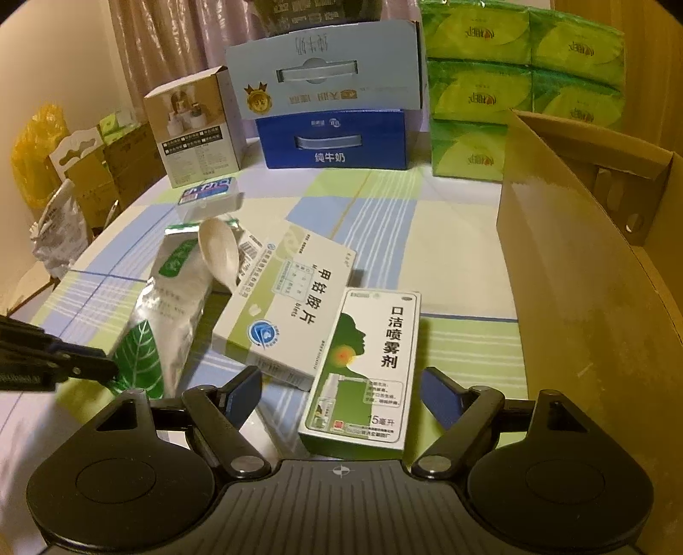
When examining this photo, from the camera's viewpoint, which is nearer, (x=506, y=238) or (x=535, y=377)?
(x=535, y=377)

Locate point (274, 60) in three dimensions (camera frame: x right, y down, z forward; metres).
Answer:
(-0.090, -0.326, 0.351)

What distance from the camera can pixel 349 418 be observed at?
16.0 centimetres

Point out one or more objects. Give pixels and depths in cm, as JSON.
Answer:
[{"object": "spray box", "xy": [367, 366], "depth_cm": 18.2}, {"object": "cardboard box", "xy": [567, 299], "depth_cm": 13.1}]

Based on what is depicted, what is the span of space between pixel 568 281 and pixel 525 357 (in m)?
0.084

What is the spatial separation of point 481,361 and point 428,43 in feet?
1.156

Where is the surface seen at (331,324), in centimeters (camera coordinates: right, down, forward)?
(-0.6, 2.0, 21.7)

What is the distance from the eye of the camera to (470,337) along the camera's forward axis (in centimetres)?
22.1

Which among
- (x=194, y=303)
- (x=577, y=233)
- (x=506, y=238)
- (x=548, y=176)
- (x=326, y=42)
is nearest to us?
(x=577, y=233)

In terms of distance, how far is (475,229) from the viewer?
0.310 metres

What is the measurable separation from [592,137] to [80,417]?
0.528m

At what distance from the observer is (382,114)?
14.88 inches

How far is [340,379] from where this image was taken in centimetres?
17.8

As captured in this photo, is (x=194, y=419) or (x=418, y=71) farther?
(x=418, y=71)

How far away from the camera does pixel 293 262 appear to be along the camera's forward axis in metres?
0.239

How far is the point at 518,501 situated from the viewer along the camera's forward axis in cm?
4.2

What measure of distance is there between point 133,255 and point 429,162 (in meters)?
0.446

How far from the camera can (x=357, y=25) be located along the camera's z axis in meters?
0.293
